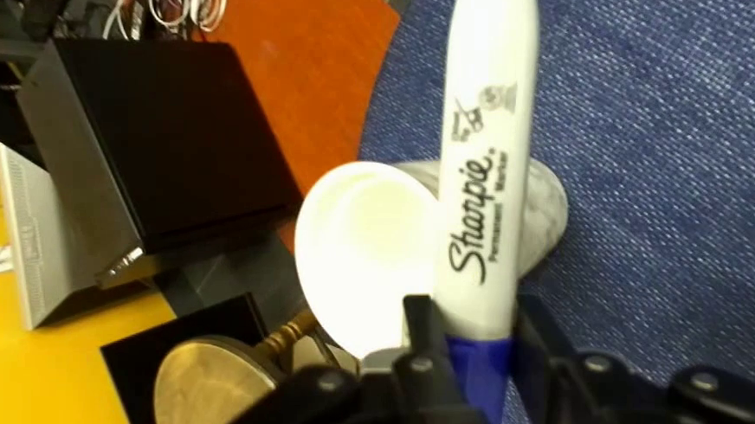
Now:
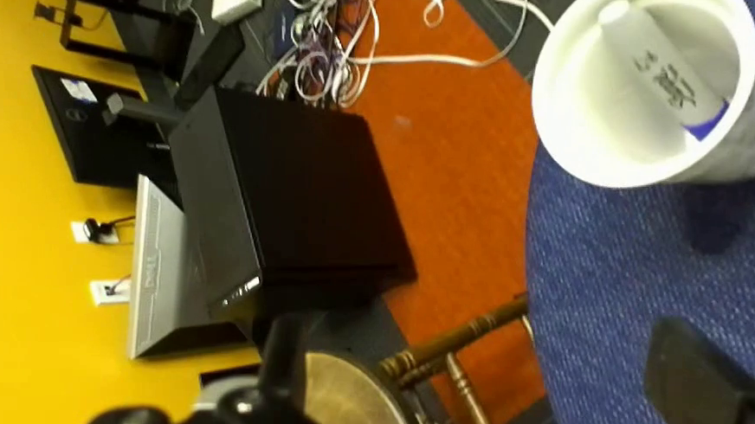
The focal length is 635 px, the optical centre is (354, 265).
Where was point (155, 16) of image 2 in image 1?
out of view
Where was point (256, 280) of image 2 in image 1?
[139, 250]
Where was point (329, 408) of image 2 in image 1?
[222, 394]
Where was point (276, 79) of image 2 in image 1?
[129, 1]
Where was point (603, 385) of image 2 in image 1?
hidden
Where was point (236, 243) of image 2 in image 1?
[112, 213]
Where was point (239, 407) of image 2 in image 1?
on the gripper
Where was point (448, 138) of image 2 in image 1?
[319, 65]
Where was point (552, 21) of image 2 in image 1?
out of view
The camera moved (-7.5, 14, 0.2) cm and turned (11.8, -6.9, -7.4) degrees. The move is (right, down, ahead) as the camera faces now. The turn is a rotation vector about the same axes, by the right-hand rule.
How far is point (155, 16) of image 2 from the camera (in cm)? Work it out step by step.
In image 1: out of view, so can't triangulate
Estimated depth ≈ 200.9 cm
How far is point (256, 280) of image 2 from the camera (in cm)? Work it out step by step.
In image 1: (139, 250)
Lens distortion: small
With the camera's turn undone = (139, 250) rotated by (-11.8, 6.9, 7.4) degrees = (215, 358)
Parallax in y = 358 - 280 = 78 px
Pixels from centre = 358 - 265 = 93 px
Depth = (focal length * move down - pixels from centre * move ahead) / parallax = (635 * 14 - 93 * 0.2) / 78 = (8890 - 18.6) / 78 = 8871.4 / 78 = 113.7 cm
